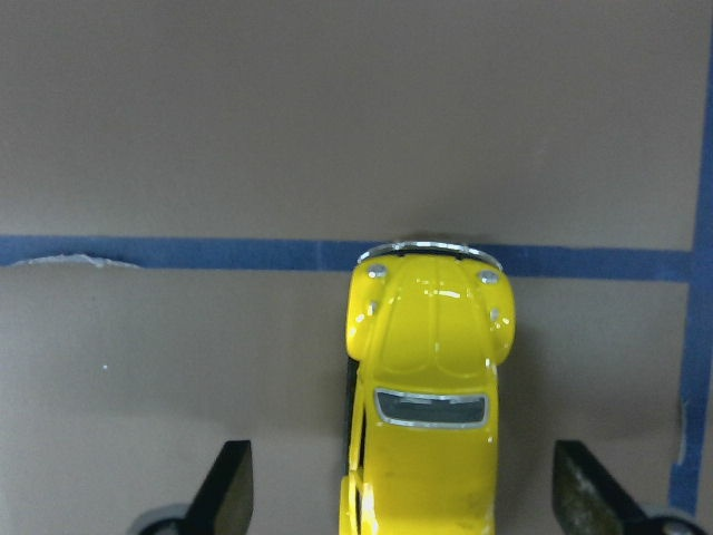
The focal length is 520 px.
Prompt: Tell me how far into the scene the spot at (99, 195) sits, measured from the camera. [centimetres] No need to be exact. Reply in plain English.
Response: The z-distance from the camera to the spot at (99, 195) is 17 cm.

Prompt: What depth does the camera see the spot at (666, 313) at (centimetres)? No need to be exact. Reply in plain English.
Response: The range from the camera to the spot at (666, 313) is 17 cm.

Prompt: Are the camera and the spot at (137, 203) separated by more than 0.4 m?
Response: no

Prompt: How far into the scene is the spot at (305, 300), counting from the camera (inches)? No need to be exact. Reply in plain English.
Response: The distance between the lens and the spot at (305, 300) is 7 in.

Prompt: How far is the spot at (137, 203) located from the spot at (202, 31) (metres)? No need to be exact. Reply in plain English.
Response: The actual distance between the spot at (137, 203) and the spot at (202, 31) is close to 0.06 m.

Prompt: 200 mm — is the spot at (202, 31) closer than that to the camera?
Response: yes

